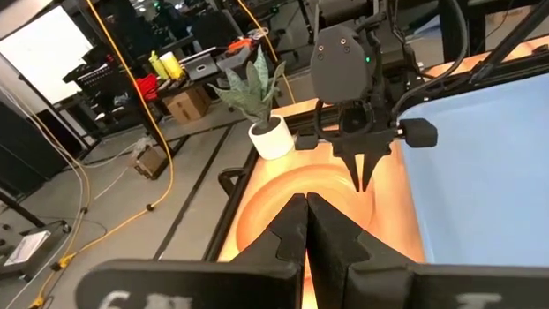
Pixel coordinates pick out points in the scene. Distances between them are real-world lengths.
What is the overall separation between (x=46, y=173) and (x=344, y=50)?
5899mm

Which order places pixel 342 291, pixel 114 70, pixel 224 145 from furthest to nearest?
1. pixel 224 145
2. pixel 114 70
3. pixel 342 291

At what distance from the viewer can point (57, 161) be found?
191.43 inches

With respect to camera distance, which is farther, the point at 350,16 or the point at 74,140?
the point at 74,140

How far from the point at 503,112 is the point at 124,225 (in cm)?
298.4

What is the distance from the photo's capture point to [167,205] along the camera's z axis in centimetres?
269.9

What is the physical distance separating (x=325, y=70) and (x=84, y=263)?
2.98 metres

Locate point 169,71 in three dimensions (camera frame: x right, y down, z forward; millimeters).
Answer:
(-900, -718, 2468)

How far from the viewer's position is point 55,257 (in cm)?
278.7

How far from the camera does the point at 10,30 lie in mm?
3899

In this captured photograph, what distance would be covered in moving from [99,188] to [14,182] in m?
1.87

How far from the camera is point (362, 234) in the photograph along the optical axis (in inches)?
2.78

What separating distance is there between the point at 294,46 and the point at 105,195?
3.25 meters

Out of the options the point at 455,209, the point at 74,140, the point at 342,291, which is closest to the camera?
the point at 342,291

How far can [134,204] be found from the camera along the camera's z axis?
298.8cm

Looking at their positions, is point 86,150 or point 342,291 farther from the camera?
point 86,150

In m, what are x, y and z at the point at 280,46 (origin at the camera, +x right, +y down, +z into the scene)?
(0.089, -1.647, 4.358)

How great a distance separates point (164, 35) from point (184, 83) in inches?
72.79

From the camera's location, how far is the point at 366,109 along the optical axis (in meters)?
0.33

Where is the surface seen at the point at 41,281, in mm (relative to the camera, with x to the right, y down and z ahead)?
(-2084, 1136, 2551)

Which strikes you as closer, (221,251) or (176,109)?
(221,251)

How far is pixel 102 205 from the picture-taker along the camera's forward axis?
329.5 cm

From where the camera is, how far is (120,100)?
245.8cm
